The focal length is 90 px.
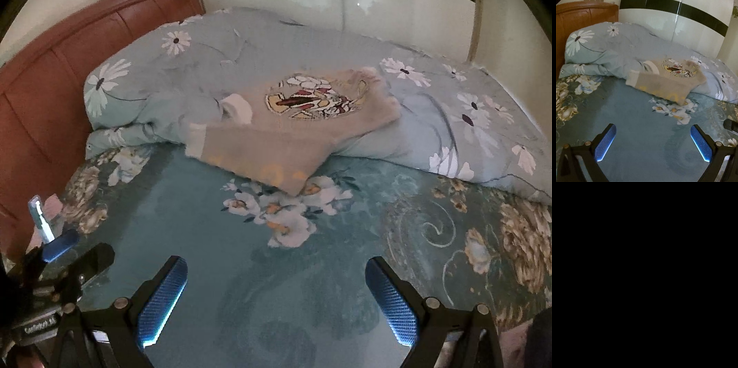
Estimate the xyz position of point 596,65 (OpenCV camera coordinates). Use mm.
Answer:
(-276, -143, 428)

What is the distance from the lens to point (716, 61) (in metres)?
1.170

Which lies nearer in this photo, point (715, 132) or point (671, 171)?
point (671, 171)

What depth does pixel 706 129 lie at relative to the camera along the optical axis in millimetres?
313

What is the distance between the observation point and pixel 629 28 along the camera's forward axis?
84.0 centimetres

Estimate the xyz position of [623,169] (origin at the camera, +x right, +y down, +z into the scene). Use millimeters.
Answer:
(-78, 241, 194)

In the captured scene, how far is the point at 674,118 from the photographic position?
354mm

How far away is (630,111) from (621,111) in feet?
0.114

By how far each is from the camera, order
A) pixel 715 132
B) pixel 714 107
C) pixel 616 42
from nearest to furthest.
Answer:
pixel 715 132
pixel 714 107
pixel 616 42

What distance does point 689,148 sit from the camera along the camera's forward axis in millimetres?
260

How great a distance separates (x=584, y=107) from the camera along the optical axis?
13.06 inches

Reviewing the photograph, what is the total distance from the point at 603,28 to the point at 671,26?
120.2 centimetres

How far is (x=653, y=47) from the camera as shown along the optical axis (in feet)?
2.805

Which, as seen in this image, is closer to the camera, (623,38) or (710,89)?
(710,89)

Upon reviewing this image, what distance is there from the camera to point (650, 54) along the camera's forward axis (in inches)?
28.37

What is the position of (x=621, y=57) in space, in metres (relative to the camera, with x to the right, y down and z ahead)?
(-0.145, -0.185, 0.460)

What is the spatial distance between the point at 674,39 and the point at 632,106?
1.537 meters

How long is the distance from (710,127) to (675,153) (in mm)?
218

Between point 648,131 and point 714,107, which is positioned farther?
point 714,107

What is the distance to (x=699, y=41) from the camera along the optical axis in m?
1.319

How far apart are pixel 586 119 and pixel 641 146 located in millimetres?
240

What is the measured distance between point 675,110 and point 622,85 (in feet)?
0.942

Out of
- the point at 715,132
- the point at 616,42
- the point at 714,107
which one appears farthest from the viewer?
the point at 616,42
